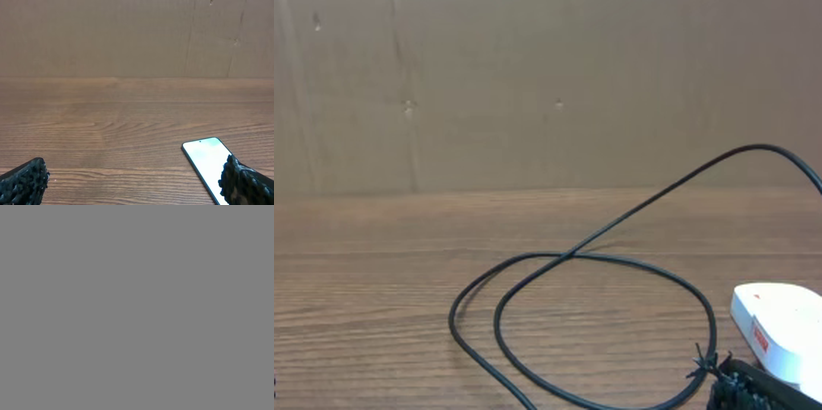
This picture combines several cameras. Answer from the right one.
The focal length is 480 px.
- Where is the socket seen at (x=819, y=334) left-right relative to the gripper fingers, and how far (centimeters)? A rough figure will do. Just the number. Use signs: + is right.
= +21
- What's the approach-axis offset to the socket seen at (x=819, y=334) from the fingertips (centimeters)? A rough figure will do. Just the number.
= 16
